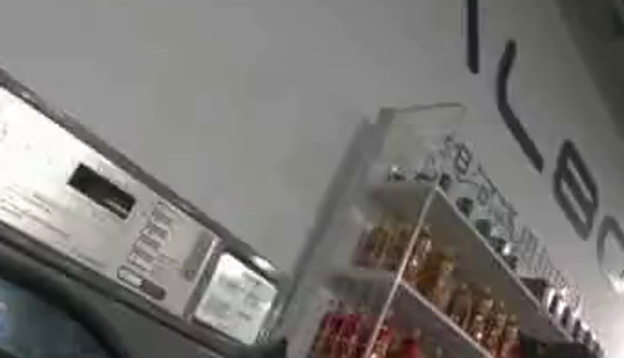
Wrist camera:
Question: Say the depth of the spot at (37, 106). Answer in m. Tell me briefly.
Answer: It's 0.62m away.

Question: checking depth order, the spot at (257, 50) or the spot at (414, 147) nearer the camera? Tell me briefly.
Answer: the spot at (257, 50)

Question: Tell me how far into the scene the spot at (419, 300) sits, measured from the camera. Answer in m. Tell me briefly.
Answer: Depth: 1.82m.

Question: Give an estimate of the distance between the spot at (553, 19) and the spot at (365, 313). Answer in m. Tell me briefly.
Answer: Looks like 2.25m.

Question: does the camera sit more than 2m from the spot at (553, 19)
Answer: yes

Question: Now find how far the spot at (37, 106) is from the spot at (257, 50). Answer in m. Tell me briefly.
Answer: About 1.29m.

